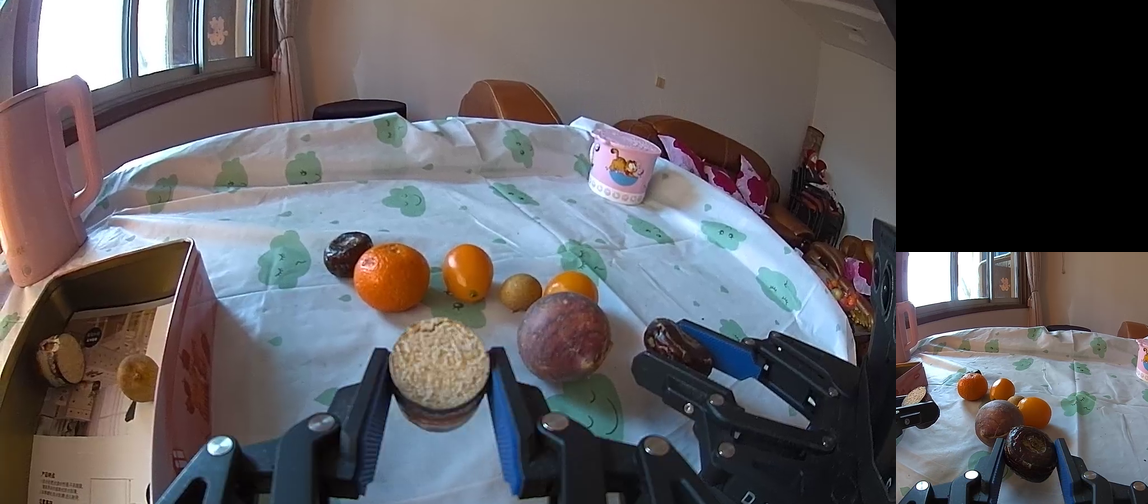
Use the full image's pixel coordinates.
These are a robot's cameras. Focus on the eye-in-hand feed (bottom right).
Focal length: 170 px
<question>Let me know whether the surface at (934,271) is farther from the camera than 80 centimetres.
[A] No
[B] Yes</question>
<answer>[B]</answer>
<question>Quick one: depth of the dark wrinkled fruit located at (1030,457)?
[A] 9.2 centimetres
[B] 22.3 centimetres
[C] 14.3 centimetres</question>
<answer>[A]</answer>
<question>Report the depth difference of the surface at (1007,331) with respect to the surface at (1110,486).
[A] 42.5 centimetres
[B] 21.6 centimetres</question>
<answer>[A]</answer>
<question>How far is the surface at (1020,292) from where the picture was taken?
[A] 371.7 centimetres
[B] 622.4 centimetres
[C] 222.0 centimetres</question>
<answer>[C]</answer>
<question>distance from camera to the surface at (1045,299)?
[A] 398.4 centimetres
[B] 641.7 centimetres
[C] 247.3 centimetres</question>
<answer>[C]</answer>
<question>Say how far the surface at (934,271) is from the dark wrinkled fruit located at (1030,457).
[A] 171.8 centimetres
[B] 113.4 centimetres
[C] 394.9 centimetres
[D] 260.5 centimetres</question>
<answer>[A]</answer>
